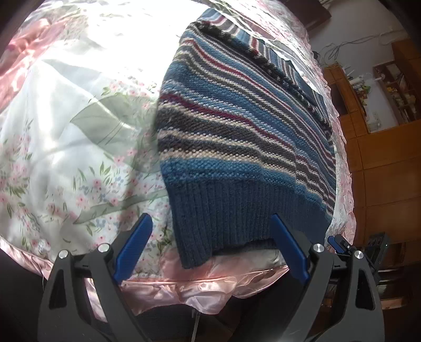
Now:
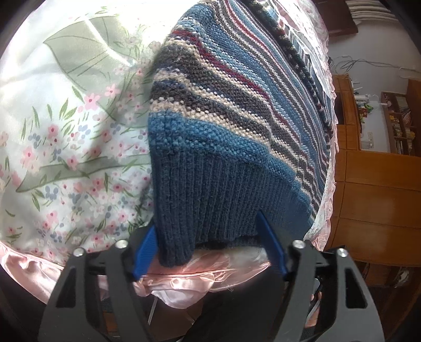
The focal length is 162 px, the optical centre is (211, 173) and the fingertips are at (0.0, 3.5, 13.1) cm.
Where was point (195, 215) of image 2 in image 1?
[207, 227]
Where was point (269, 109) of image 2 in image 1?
[253, 132]
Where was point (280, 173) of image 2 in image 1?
[278, 182]
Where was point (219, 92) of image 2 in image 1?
[206, 133]
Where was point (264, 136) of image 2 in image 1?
[253, 156]
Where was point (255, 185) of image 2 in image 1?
[254, 196]
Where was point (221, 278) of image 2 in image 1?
[245, 282]
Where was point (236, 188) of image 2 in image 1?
[237, 201]
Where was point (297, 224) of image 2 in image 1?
[313, 223]
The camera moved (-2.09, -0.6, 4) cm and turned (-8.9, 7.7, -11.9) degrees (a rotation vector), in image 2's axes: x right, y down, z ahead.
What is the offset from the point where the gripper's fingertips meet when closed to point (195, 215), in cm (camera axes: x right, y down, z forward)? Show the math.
Same point in image 1: (207, 227)
Lens distortion: small
Corrected for the turn = (207, 227) rotated by (8.9, -7.7, 11.9) degrees = (177, 197)
Shift in x = 177 - 195 = -18 px
Pixels from centre = 177 - 211 = -34 px
Depth = (focal length · move right - pixels from centre · move ahead) / shift = (162 · (-2.09) - (-34) · 4) / (-18) = (-338.58 - (-136)) / (-18) = -202.58 / (-18) = 11.3 cm
Right of the camera = (x - centre x) · depth / focal length = (195 - 211) · 11.3 / 162 = -1.1 cm
Down from the camera = (y - centre y) · depth / focal length = (215 - 173) · 11.3 / 162 = 2.9 cm
From the fingertips = (right, down, depth) - fingertips = (-1.1, 2.9, 11.3) - (0.0, 3.5, 13.1) = (-1.1, -0.6, -1.8) cm
Would the fingertips close on that exact spot? yes
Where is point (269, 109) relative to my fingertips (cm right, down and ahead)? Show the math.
Same point in image 1: (253, 132)
Lens distortion: too large to triangulate
Depth by eye ≈ 15.4 cm
Right of the camera ≈ 6.1 cm
Down from the camera ≈ -6.7 cm
From the fingertips = (right, down, depth) - fingertips = (6.1, -6.7, 15.4) - (0.0, 3.5, 13.1) = (6.1, -10.2, 2.3) cm
Would the fingertips close on that exact spot? no
